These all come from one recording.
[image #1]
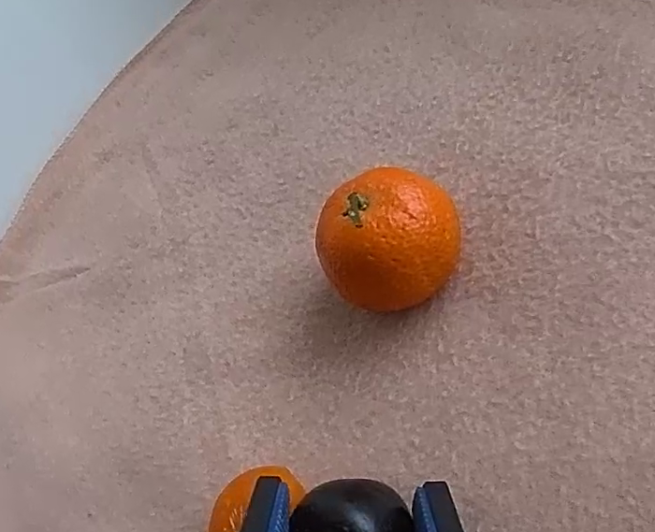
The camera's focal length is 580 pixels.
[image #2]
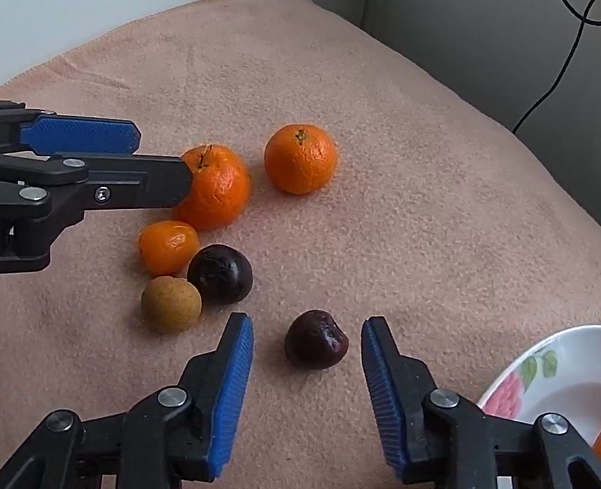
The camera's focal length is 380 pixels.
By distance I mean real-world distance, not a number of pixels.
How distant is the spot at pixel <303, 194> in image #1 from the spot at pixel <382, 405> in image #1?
about 8.0 centimeters

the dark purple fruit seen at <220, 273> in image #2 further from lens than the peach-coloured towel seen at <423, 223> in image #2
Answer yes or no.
no

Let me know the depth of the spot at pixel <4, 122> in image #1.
about 26.7 centimeters

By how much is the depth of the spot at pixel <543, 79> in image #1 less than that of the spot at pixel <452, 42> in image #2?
19.2 centimeters

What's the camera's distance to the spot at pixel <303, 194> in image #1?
about 19.1 centimeters

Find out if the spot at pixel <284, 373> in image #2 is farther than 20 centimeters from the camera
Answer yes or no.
no

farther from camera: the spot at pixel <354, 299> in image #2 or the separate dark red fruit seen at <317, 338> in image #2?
the spot at pixel <354, 299> in image #2

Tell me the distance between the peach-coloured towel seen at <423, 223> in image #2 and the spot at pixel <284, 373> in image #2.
about 10.4 centimeters

